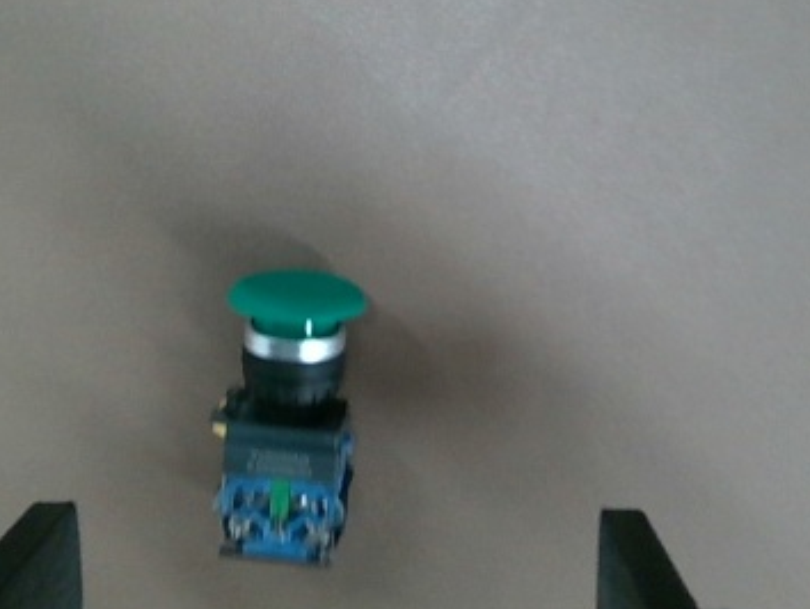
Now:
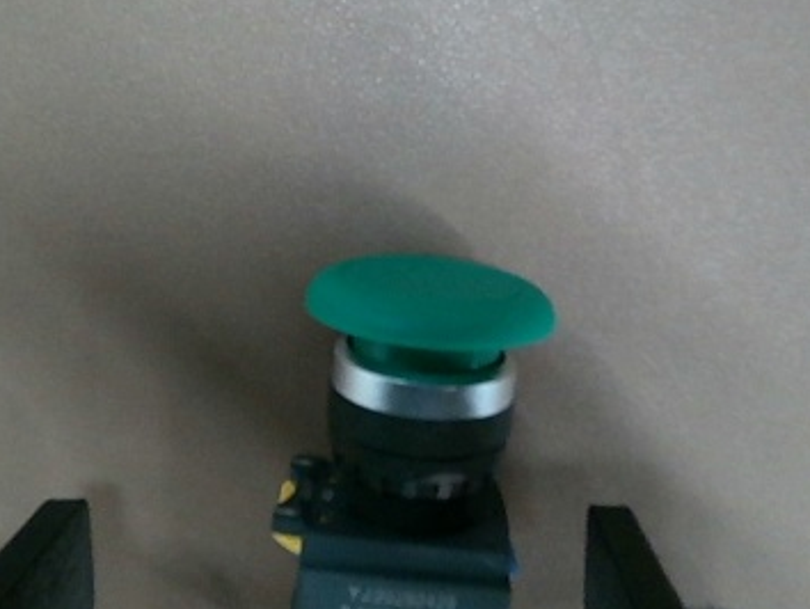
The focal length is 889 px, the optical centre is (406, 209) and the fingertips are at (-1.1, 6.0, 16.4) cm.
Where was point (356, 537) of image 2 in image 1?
[256, 425]
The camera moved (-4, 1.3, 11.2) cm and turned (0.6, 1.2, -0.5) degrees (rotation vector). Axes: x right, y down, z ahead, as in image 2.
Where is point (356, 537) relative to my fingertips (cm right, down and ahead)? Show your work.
Same point in image 1: (256, 425)
Lens distortion: small
Corrected for the turn = (256, 425) rotated by (-0.6, -1.2, 0.5) degrees = (234, 434)
Disparity in x = 234 − 356 = -122 px
Pixels from centre = 234 − 406 = -172 px
Depth = (focal length × move right − pixels from centre × move ahead) ÷ disparity = (889 × (-4) − (-172) × 11.2) ÷ (-122) = (-3556 − (-1926.4)) ÷ (-122) = -1629.6 ÷ (-122) = 13.4 cm
Right of the camera = (x − centre x) × depth ÷ focal length = (356 − 406) × 13.4 ÷ 889 = -0.8 cm
Down from the camera = (y − centre y) × depth ÷ focal length = (537 − 209) × 13.4 ÷ 889 = 4.9 cm
Offset = (right, down, depth) − fingertips = (-0.8, 4.9, 13.4) − (-1.1, 6.0, 16.4) = (0.3, -1.1, -3.0) cm
Is that point where the fingertips would close? maybe
